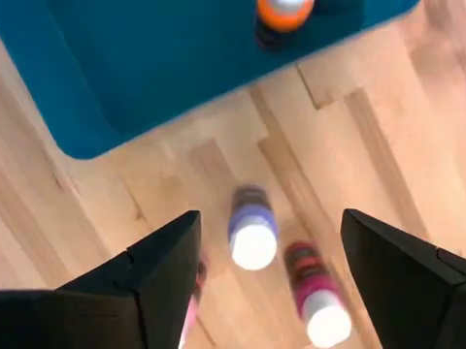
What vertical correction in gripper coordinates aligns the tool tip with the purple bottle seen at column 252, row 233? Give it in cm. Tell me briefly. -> The gripper should go 4 cm down.
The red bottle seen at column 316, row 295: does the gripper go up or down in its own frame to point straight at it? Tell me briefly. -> Go down.
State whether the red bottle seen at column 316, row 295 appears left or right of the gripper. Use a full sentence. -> To center on the red bottle seen at column 316, row 295, the arm must translate right.
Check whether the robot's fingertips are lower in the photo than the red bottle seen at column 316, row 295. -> No.
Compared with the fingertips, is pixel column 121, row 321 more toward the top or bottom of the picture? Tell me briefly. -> Pixel column 121, row 321 is closer to the bottom edge than the fingertips.
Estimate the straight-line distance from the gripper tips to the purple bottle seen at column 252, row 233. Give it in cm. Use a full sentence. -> The distance from the fingertips to the purple bottle seen at column 252, row 233 is 7 cm.
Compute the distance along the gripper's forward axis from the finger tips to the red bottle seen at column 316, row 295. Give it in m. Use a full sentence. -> The gripper's remaining advance to be level with the red bottle seen at column 316, row 295 is 0.07 m.
